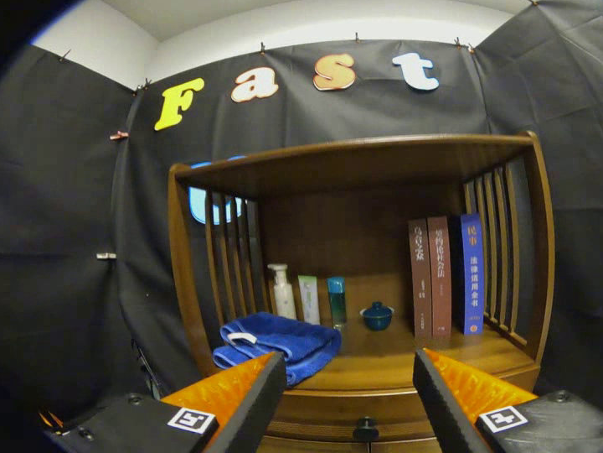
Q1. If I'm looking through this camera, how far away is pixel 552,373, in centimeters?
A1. 52.3 cm

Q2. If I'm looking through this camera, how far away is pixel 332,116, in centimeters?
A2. 103.7 cm

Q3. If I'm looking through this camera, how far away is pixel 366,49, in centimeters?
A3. 105.8 cm

